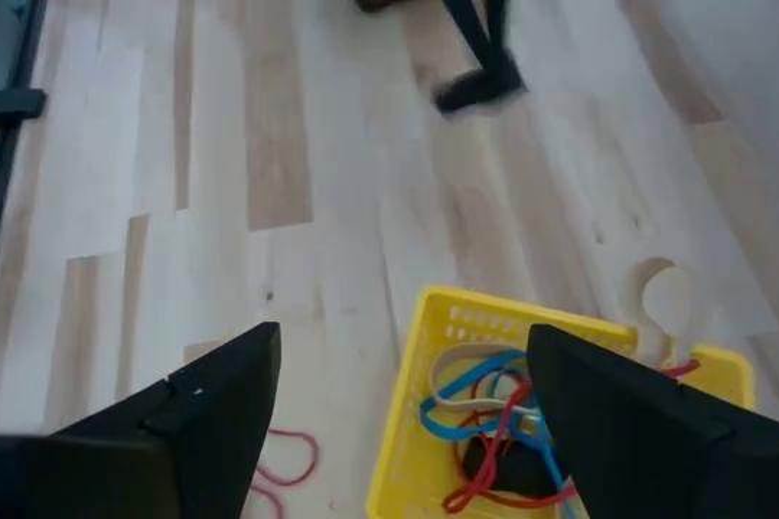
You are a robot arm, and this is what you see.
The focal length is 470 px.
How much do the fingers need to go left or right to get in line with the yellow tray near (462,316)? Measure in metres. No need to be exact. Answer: 0.04 m right
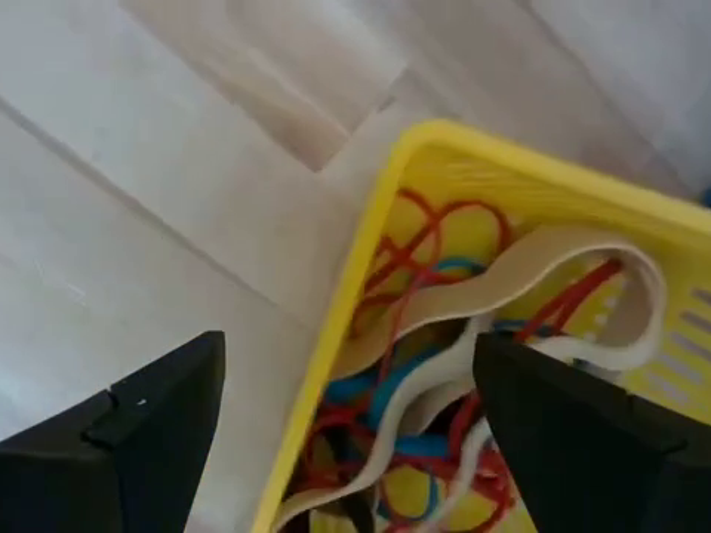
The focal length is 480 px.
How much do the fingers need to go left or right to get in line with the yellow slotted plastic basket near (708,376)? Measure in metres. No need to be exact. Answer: 0.10 m right
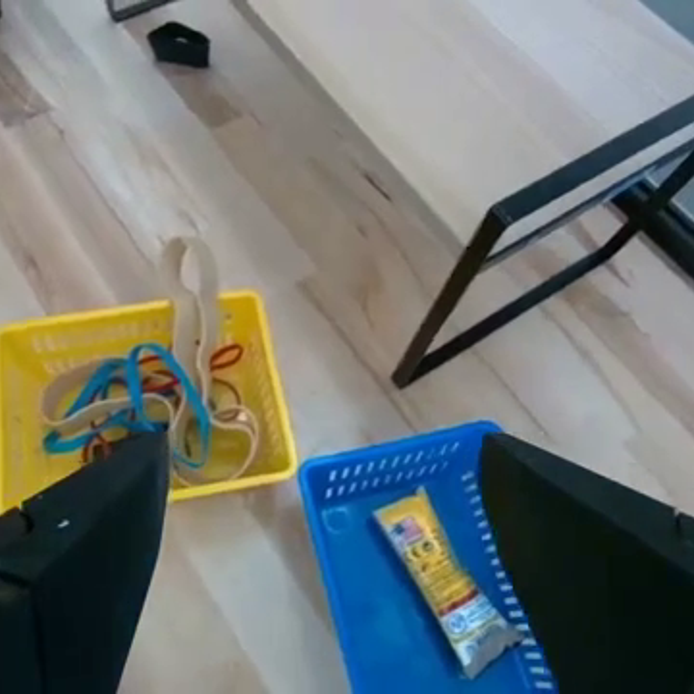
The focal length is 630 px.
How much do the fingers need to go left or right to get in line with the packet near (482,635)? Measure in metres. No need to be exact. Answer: 0.10 m right
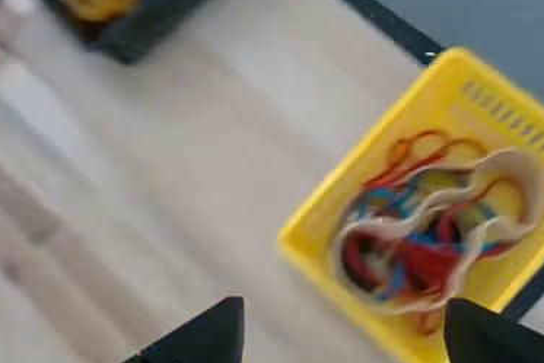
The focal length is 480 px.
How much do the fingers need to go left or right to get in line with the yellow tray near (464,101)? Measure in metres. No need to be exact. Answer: 0.09 m right
